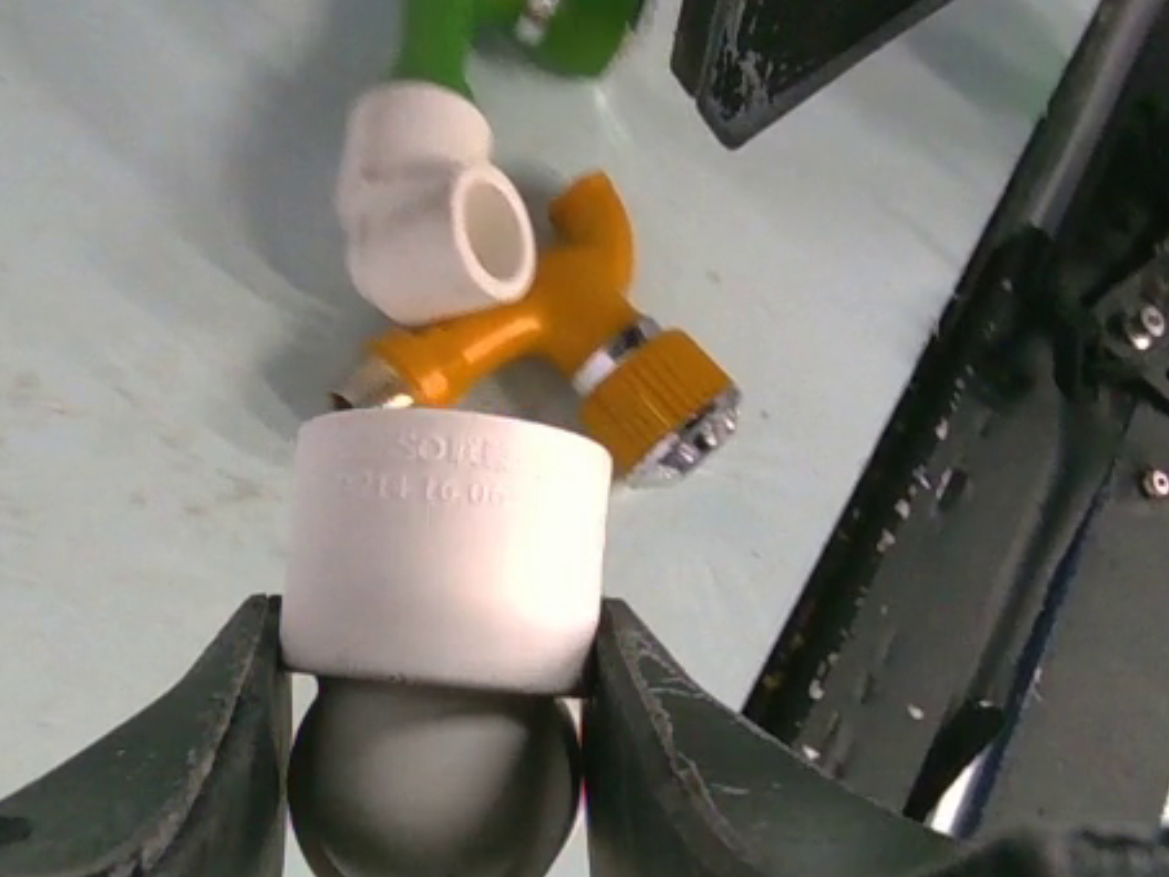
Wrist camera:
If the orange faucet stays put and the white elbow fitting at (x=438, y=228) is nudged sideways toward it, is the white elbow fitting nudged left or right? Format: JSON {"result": "right"}
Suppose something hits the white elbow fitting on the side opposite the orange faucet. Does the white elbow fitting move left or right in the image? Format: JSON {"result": "right"}
